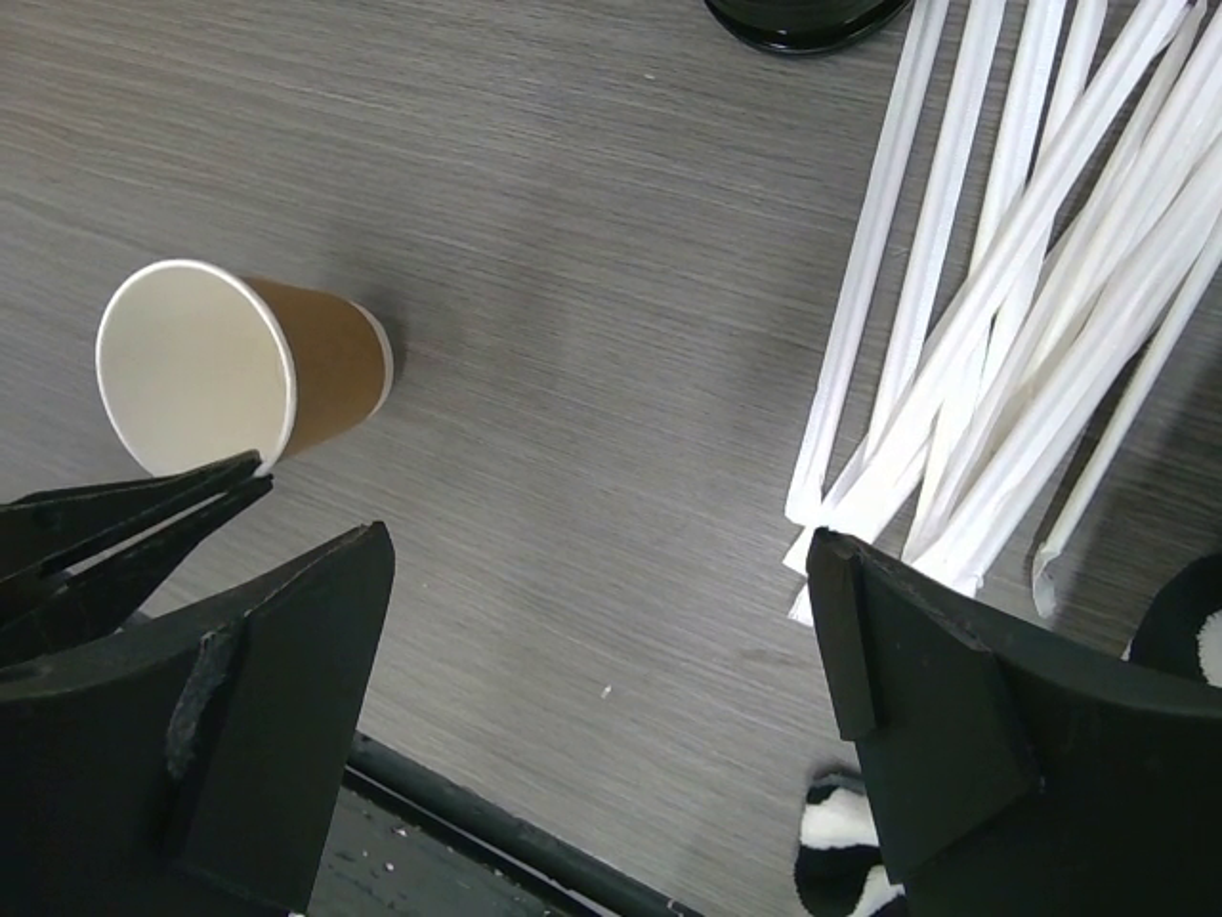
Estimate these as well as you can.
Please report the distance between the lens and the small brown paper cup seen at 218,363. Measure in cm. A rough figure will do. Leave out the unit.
29

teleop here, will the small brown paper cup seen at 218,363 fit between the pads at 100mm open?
yes

